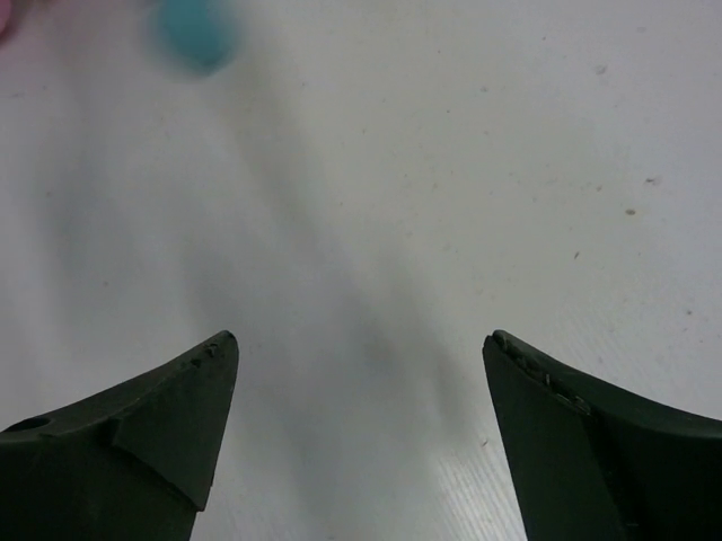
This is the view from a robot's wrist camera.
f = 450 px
[INFO] measured distance the surface at (41, 207) to the surface at (76, 220) (m): 0.030
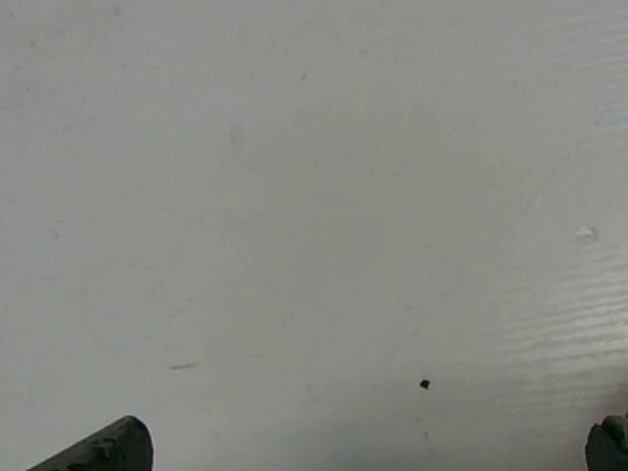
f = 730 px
[INFO] measured distance the surface at (15, 181) to the surface at (26, 250) (m): 0.031
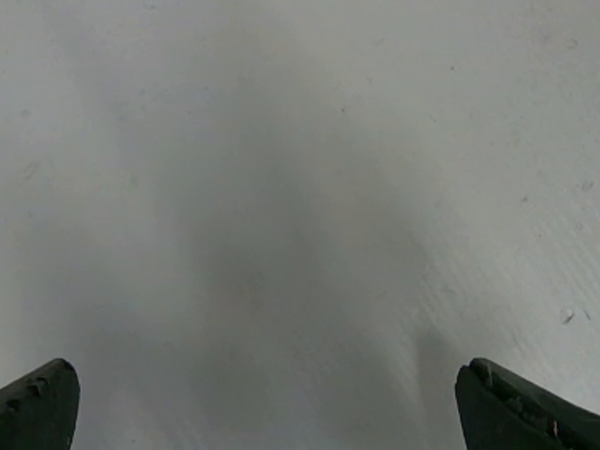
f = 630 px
[INFO] measured distance the surface at (253, 330) to the surface at (573, 145) (m): 0.117
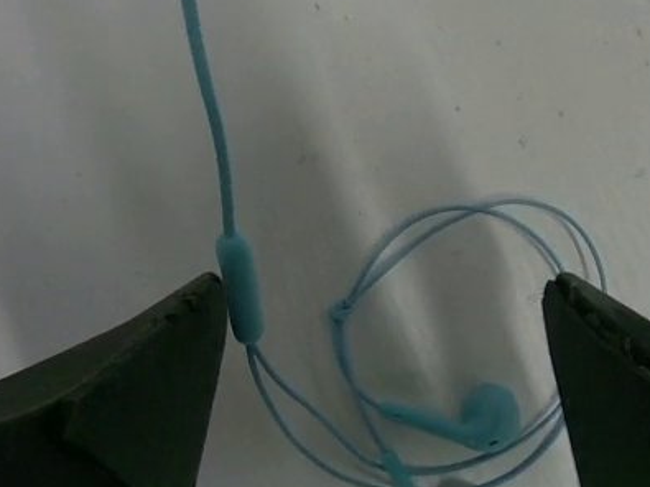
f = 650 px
[INFO] measured distance the surface at (397, 422) to the surface at (222, 211) (m): 0.073
